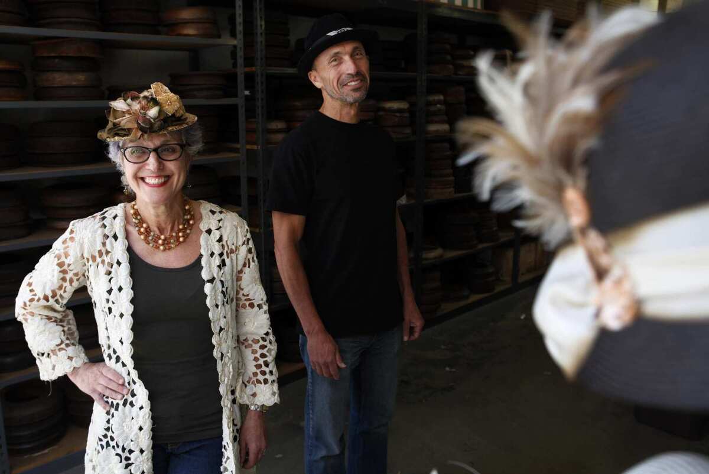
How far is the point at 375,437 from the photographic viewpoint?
2.45 m

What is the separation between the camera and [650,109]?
1.55 ft

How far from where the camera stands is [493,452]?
318cm

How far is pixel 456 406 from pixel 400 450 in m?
0.62

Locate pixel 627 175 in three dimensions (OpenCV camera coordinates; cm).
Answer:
(22, -5, 48)

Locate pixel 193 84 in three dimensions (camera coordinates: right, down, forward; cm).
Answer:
(-91, -86, 335)

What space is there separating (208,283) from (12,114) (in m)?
2.24

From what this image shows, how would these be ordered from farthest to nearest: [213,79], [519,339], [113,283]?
1. [519,339]
2. [213,79]
3. [113,283]

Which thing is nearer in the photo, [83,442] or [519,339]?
[83,442]

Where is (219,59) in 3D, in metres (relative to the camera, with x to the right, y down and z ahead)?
(-0.92, -1.21, 4.03)

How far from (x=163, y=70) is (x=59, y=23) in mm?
996

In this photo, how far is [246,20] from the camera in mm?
3709

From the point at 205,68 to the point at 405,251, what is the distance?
222 cm

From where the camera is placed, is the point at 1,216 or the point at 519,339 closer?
the point at 1,216

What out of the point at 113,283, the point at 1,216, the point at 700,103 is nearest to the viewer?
the point at 700,103

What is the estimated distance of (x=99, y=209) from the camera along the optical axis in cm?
314

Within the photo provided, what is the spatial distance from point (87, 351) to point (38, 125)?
1176 millimetres

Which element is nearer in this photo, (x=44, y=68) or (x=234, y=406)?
(x=234, y=406)

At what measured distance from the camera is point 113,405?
1669 mm

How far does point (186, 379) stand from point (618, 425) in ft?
9.13

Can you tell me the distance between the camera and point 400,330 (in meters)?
2.48

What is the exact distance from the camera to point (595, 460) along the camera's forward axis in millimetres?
3121

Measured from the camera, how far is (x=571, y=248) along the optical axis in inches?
21.7
